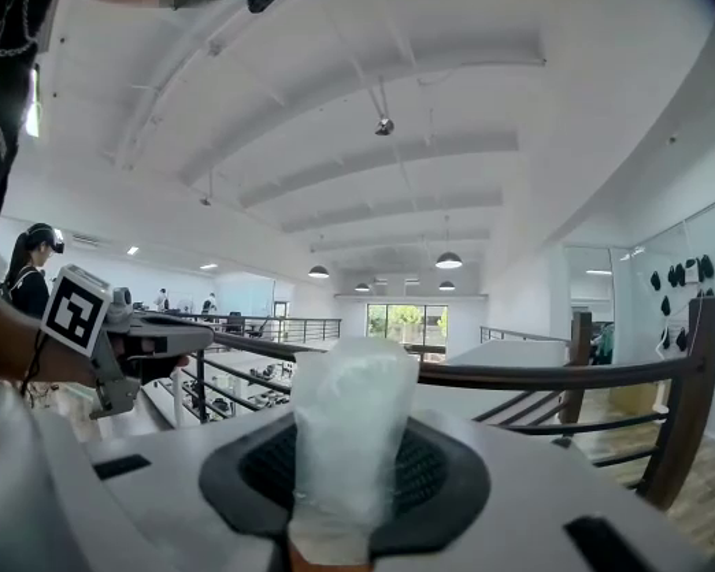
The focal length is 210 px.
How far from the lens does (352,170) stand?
128.51 inches

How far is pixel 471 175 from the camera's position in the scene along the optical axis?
323.1cm

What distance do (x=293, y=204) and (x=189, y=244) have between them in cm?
255.2

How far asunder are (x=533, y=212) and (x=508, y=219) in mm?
1130

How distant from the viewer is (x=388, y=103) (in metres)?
2.065

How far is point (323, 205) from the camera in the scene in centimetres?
467.6

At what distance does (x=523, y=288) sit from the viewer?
3151mm

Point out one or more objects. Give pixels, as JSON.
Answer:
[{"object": "tissue packet", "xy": [349, 442]}]

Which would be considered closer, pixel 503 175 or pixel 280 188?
pixel 503 175

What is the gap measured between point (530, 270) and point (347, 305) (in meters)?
5.933

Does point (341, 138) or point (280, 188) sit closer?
point (341, 138)

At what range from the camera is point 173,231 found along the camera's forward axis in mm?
3511

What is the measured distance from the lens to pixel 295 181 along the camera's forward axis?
12.055 ft

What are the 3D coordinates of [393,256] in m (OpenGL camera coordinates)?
(1.166, 0.948, -6.576)

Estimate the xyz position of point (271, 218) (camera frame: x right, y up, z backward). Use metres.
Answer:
(-2.285, 1.833, -5.189)

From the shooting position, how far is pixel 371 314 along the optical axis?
7481 millimetres

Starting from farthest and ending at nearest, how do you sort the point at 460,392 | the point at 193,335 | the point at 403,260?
the point at 403,260 → the point at 460,392 → the point at 193,335

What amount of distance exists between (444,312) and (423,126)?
5518 mm
